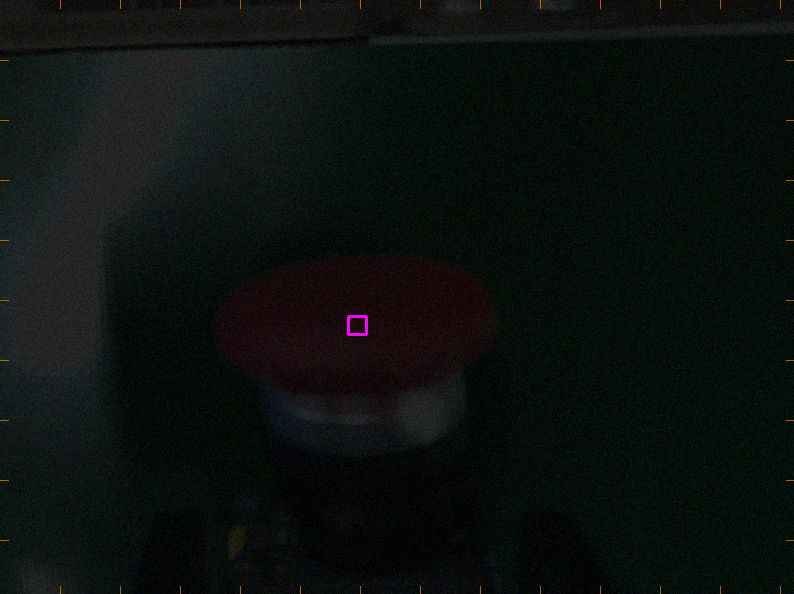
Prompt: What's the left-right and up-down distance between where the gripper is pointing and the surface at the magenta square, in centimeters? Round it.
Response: left 0, up 4

